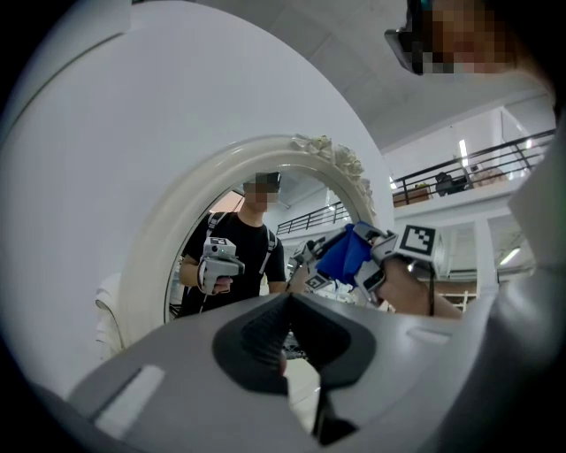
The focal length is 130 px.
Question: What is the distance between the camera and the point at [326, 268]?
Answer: 11.9 inches

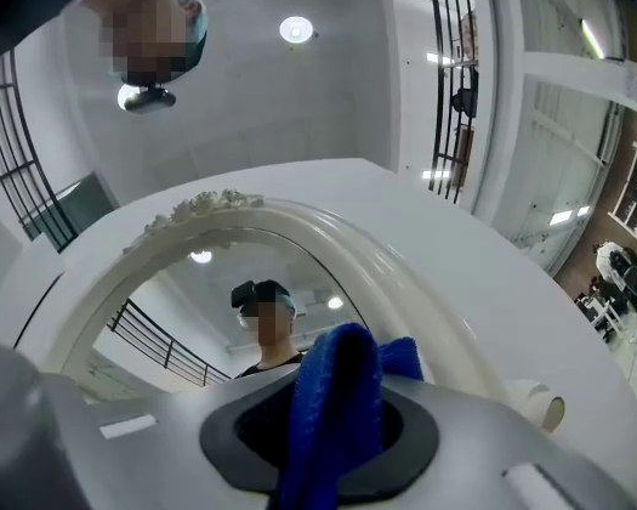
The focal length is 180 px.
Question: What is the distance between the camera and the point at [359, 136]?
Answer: 150.3 inches

